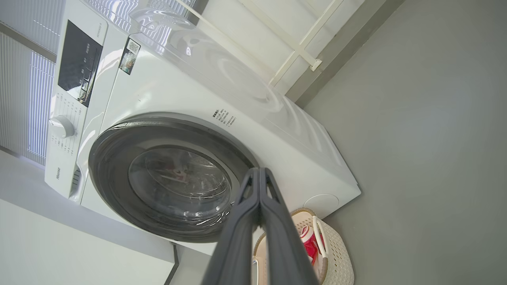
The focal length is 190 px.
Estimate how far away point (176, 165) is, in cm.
55.8
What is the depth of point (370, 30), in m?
1.002
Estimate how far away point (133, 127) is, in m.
0.412
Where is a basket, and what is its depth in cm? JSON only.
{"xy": [337, 273], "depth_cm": 43.4}
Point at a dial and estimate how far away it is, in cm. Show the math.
Location: (60, 125)
Edge pixels: (57, 115), (64, 137)
Size in pixels = √((64 - 57)² + (137 - 115)²) = 23 px
Physical size ≈ 5.5 cm
Distance = focal length · physical size / size in pixels = 190 · 5.5 / 23 = 45.4 cm
